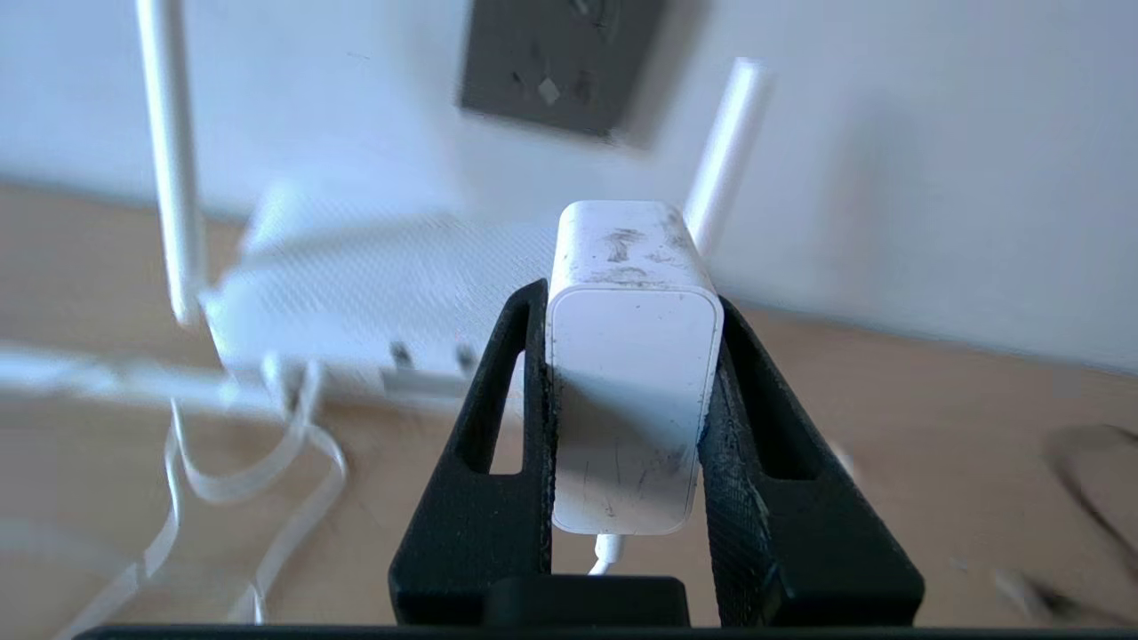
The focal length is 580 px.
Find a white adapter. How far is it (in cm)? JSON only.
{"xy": [634, 312], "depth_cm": 9.4}
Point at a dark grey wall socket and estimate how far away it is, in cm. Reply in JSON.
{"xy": [555, 50], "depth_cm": 28.8}
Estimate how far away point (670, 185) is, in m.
0.348
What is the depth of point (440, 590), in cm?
6.3
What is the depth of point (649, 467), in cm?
10.9
